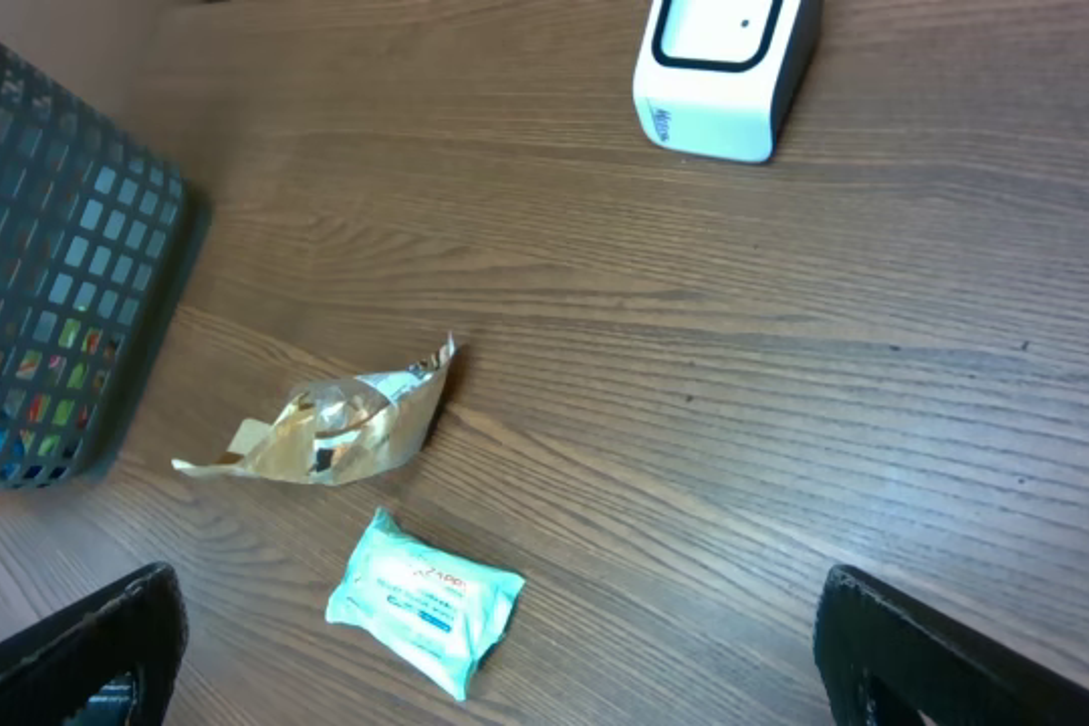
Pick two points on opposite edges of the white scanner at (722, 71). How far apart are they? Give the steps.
True span ≈ 9.8 cm
Opposite edges: (639, 57), (798, 84)
Apparent span = √((798 - 639)² + (84 - 57)²) = 161 px
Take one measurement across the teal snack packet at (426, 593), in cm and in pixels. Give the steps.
True span ≈ 7.2 cm
Opposite edges: (395, 651), (449, 554)
Apparent span = √((449 - 395)² + (651 - 554)²) = 111 px
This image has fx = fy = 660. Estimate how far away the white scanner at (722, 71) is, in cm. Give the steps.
Distance = focal length · true span / apparent span = 660 · 9.8 / 161 = 40.2 cm
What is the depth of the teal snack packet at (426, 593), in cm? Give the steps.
Distance = focal length · true span / apparent span = 660 · 7.2 / 111 = 42.8 cm
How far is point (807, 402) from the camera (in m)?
0.369
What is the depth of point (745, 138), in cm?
39.9
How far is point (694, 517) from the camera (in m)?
0.383
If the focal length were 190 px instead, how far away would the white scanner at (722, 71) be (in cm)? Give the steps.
Distance = focal length · true span / apparent span = 190 · 9.8 / 161 = 11.6 cm
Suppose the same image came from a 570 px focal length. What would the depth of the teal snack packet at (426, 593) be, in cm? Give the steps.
Distance = focal length · true span / apparent span = 570 · 7.2 / 111 = 37.0 cm
